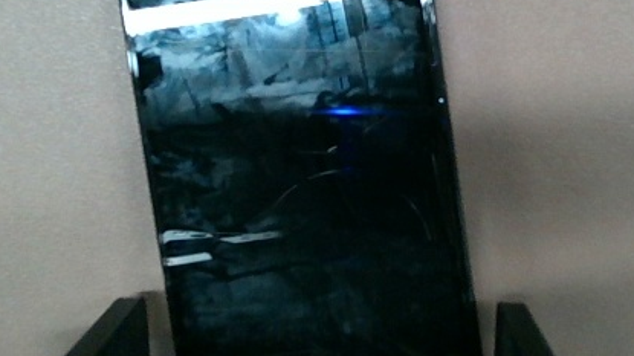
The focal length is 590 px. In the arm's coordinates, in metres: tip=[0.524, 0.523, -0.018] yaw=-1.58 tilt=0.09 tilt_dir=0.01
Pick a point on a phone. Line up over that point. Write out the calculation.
Phone: pixel (286, 49)
Going straight down, the gripper lands at: (327, 316)
Offset right in the image ≈ -0.007 m
Offset up in the image ≈ 0.072 m
Image right, in the arm's axes = (cos(yaw), sin(yaw)) = (cos(-1.58), sin(-1.58)) = (-0.009, -1.000)
Image up, in the arm's axes = (-sin(yaw), cos(yaw)) = (1.000, -0.009)
Move = offset right * image right + offset up * image up = -0.007 * (-0.009, -1.000) + 0.072 * (1.000, -0.009) = (0.072, 0.006) m
Goal = tip + move = (0.524, 0.523) + (0.072, 0.006) = (0.596, 0.529) m
Distance to move = sqrt(0.072^2 + 0.006^2) = 0.072 m
Lined up before the move (within 0.02 m)? 0.072 >= 0.02, so no
